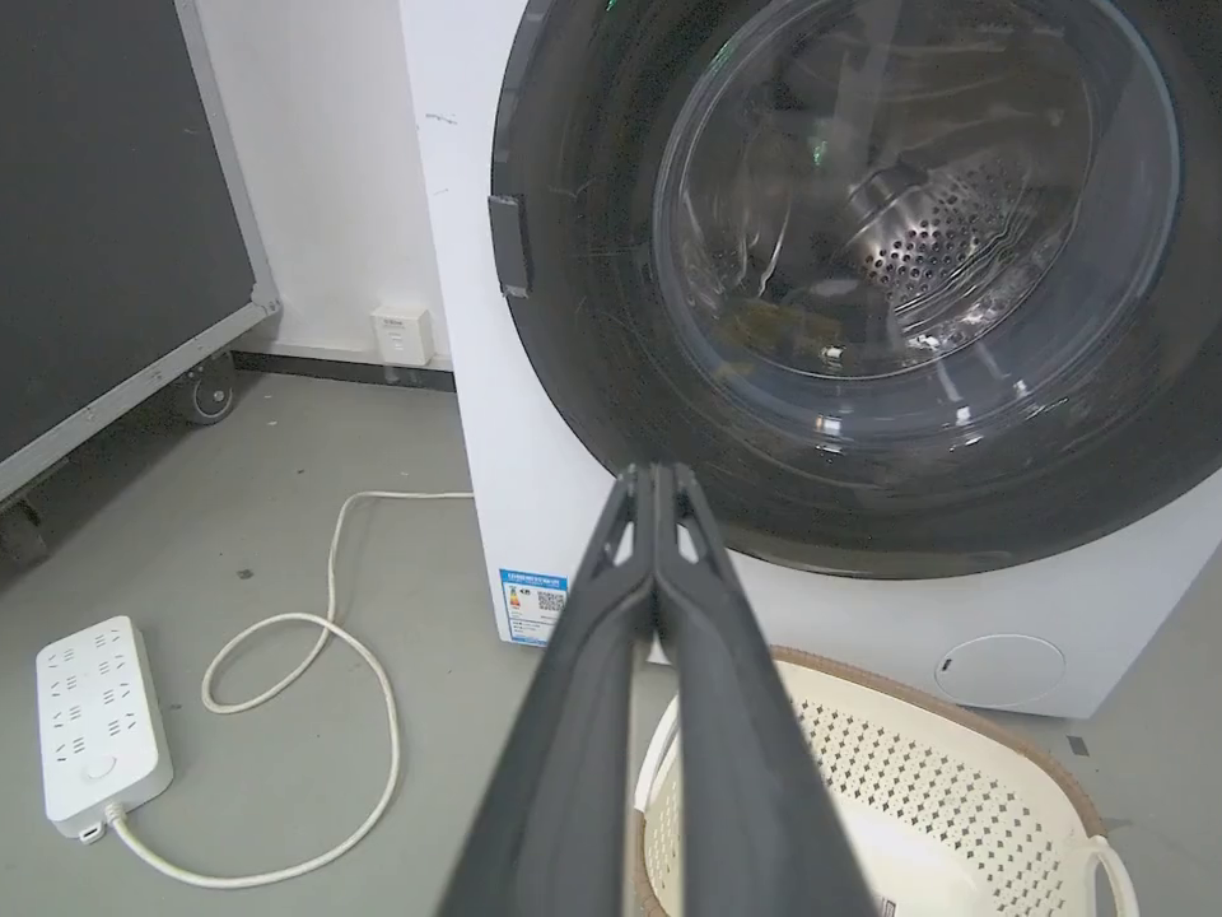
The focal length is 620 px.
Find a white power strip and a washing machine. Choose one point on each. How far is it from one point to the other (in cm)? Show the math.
White power strip: at (105, 759), depth ≈ 56.0 cm
Washing machine: at (919, 259), depth ≈ 42.2 cm
Offset across the image ≈ 81.5 cm
Depth offset = 56.0 - 42.2 = 13.8 cm
Distance = √(offset across the image² + depth offset²) = √(81.5² + 13.8²) = 82.7 cm
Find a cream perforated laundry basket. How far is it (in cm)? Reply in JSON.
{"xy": [965, 813], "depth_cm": 50.6}
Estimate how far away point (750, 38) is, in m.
0.35
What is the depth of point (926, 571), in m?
0.46
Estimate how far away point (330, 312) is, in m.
1.15
